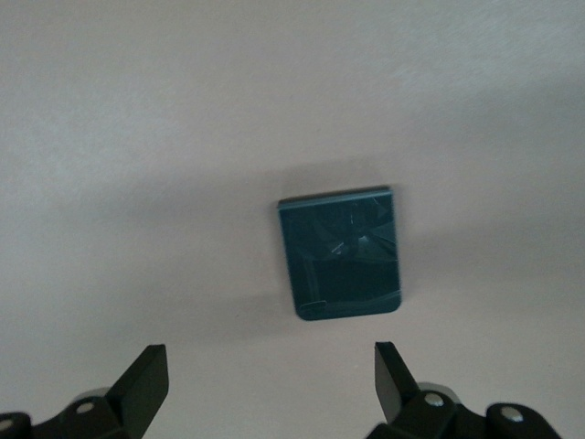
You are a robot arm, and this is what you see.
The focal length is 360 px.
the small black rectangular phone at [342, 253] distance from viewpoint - 0.22 m
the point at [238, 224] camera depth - 0.24 m
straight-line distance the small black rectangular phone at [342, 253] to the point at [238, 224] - 0.07 m
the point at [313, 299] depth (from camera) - 0.23 m
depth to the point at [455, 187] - 0.22 m
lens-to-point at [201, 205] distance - 0.24 m
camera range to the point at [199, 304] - 0.26 m
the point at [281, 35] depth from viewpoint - 0.21 m
